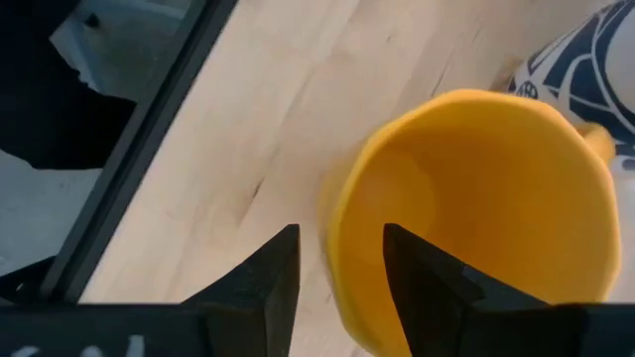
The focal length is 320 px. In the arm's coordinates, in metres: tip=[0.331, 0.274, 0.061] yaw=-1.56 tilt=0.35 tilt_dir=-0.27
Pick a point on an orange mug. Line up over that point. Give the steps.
Orange mug: pixel (476, 207)
Where the gripper would land: (321, 210)
Gap right in the image ≈ 0.063 m
Gap up in the image ≈ 0.005 m
Image right, in the arm's axes = (cos(yaw), sin(yaw)) = (cos(-1.56), sin(-1.56)) = (0.011, -1.000)
Image up, in the arm's axes = (-sin(yaw), cos(yaw)) = (1.000, 0.011)
Move = gap right × image right + gap up × image up = 0.063 × (0.011, -1.000) + 0.005 × (1.000, 0.011) = (0.006, -0.063) m
New position = tip + move = (0.331, 0.274) + (0.006, -0.063) = (0.337, 0.211) m
Length of the move = √(0.006² + (-0.063)²) = 0.063 m
Lined up before the move (within 0.02 m)? 0.063 ≥ 0.02, so no
